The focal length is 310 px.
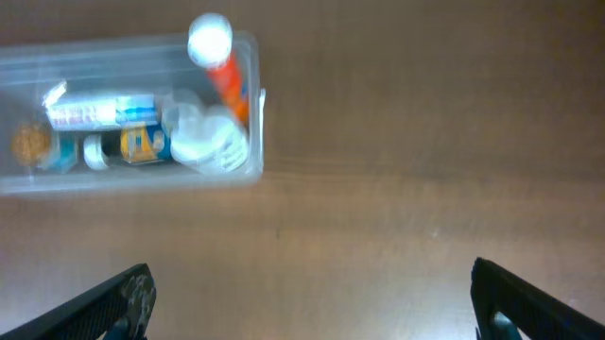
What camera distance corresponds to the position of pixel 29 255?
35.5 cm

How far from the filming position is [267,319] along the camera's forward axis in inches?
13.01

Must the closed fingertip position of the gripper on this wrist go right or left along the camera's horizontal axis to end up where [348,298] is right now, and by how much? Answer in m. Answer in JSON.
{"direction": "right", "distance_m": 0.053}

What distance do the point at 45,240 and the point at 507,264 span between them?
0.527 meters

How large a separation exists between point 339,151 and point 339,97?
69mm

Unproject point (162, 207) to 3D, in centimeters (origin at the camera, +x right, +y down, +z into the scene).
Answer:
(-16.2, 4.5, 36.0)

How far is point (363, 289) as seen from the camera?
33.2 cm

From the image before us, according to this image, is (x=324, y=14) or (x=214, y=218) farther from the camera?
(x=324, y=14)

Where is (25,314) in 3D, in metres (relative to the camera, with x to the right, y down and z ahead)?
(-0.309, 0.164, 0.342)

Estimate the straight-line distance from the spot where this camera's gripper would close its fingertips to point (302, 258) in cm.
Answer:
25.5

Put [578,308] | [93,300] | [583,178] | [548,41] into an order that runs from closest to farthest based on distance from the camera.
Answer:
[93,300] < [578,308] < [583,178] < [548,41]

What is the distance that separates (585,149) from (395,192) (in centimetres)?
22.9

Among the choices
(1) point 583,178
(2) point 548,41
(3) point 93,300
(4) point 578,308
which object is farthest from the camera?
(2) point 548,41

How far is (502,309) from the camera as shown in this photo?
0.249 ft

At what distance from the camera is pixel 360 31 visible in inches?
15.67

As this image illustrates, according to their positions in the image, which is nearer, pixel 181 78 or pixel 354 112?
pixel 181 78

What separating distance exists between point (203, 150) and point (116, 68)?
0.146m

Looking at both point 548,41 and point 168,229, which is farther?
point 548,41

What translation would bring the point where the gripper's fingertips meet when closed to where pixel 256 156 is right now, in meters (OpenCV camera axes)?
(-0.037, -0.046, 0.173)

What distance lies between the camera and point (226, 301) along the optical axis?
33.6 cm

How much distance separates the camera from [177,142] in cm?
26.6

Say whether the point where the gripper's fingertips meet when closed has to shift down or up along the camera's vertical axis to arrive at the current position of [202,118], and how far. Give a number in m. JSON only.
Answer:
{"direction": "up", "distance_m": 0.076}

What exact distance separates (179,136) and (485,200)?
33.2cm

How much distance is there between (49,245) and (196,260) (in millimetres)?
178

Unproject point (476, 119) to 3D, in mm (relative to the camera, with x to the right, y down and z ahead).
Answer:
(213, -60, 367)

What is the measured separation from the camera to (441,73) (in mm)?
382

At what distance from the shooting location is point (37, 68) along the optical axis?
305mm
